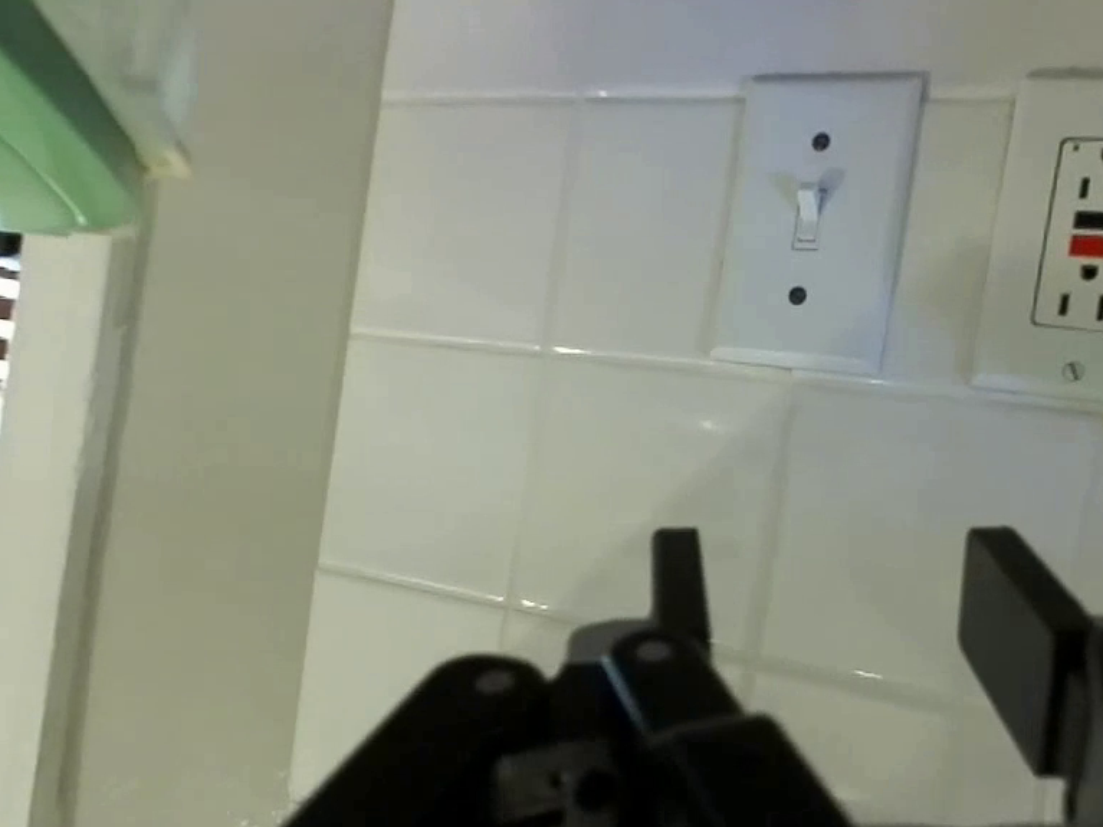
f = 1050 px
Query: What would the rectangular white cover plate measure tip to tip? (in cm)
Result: About 11.5 cm
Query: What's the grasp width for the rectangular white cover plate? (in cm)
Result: About 6.7 cm
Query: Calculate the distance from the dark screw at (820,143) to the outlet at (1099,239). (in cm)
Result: About 11.0 cm
